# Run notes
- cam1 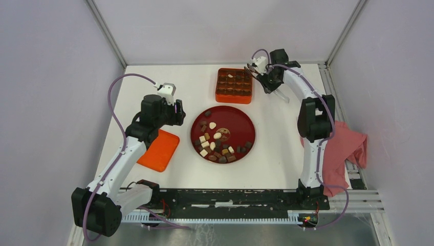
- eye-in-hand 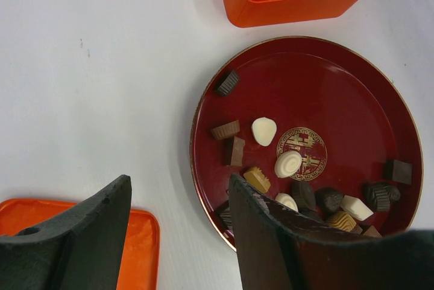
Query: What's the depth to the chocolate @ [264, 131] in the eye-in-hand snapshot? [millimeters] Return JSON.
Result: {"estimate_mm": 317}
